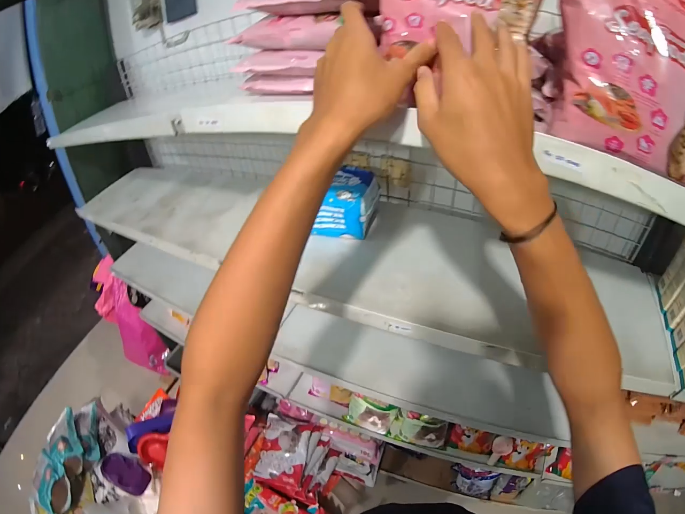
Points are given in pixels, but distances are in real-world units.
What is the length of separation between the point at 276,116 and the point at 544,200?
0.956ft

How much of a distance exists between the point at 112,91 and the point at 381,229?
1.163 m

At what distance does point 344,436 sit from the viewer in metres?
1.190

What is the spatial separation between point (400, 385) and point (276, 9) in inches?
30.72

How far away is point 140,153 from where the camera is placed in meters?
1.164

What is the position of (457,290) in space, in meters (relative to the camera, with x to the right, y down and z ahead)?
(0.188, 0.054, 0.512)

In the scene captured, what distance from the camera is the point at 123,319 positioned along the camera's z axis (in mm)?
1672

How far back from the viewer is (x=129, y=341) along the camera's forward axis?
1697 millimetres

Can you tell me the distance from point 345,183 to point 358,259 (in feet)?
0.490

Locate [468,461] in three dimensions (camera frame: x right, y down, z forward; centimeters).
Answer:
(38.4, 62.4, 81.2)

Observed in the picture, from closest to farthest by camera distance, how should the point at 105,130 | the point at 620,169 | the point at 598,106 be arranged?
1. the point at 598,106
2. the point at 620,169
3. the point at 105,130

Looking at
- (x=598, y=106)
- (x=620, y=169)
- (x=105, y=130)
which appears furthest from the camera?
(x=105, y=130)

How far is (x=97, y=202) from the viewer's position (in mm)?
871

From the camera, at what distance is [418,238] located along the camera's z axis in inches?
24.90

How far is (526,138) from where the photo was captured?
0.198 meters

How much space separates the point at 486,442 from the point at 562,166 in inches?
32.54

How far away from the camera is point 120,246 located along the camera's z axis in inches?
48.69

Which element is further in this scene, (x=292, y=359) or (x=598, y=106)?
(x=292, y=359)

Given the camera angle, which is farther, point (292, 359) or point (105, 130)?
point (292, 359)

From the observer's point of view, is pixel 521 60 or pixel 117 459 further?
pixel 117 459

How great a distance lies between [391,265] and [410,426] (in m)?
0.530

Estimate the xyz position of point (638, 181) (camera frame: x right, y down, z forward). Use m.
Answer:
(0.286, -0.078, 0.215)

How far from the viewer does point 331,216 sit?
24.49 inches
